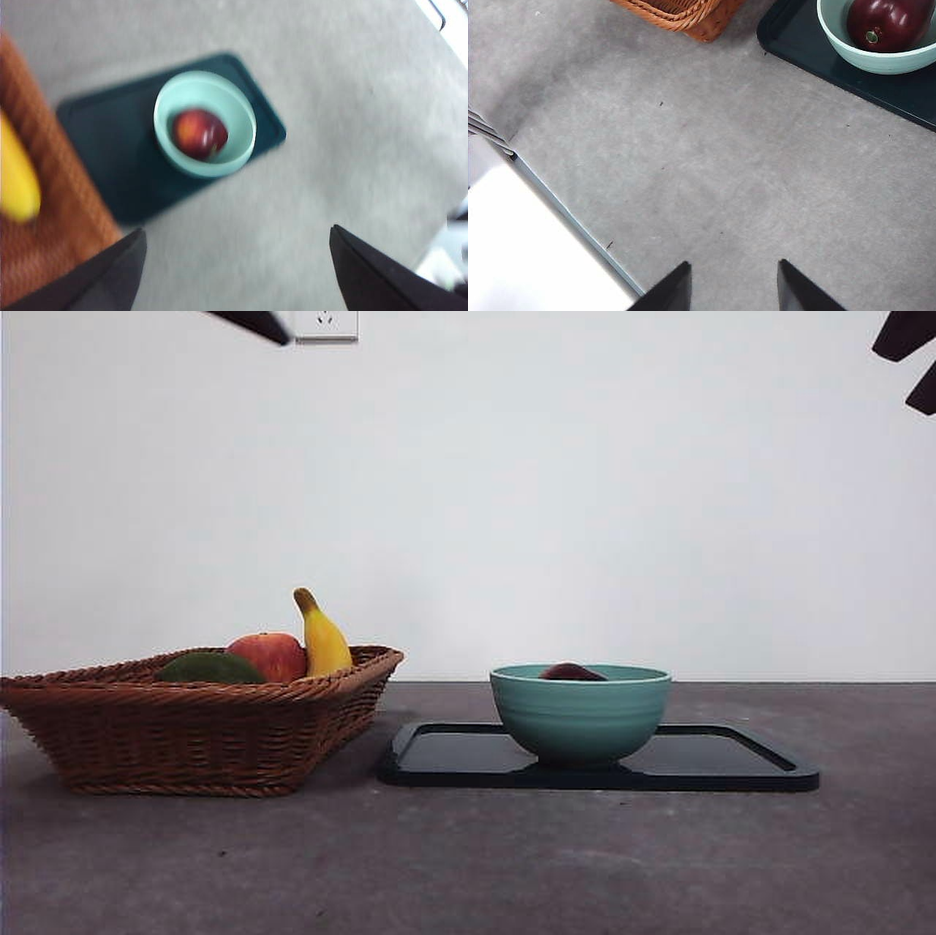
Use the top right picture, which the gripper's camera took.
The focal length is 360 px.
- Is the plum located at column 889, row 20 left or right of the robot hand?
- right
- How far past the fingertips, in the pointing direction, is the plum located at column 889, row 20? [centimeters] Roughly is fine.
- 20 centimeters
